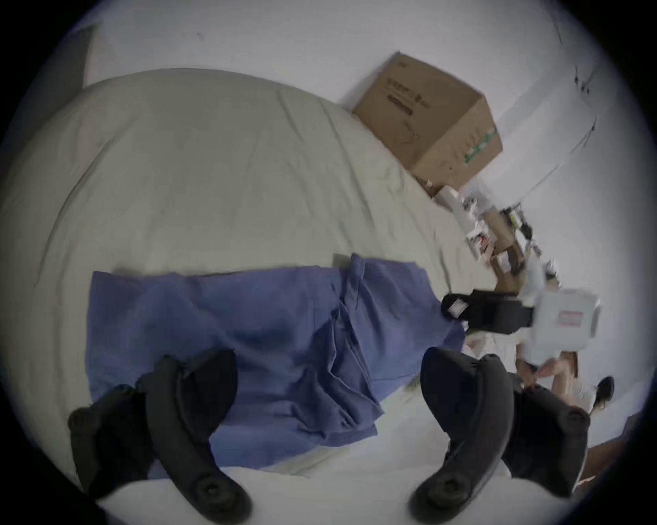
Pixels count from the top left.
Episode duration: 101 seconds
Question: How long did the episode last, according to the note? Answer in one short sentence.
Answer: The episode lasted 101 seconds.

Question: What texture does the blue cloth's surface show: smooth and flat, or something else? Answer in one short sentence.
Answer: It has visible folds and wrinkles.

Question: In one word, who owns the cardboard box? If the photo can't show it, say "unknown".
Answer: Unknown

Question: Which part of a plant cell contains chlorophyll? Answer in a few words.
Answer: The chloroplasts

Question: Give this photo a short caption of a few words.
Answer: Gripper above blue cloth

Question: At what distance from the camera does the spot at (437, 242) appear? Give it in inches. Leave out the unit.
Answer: 18.3

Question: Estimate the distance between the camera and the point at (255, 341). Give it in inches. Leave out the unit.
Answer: 5.5

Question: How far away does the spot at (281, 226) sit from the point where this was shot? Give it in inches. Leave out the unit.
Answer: 8.6

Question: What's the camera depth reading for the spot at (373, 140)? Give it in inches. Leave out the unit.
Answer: 27.8

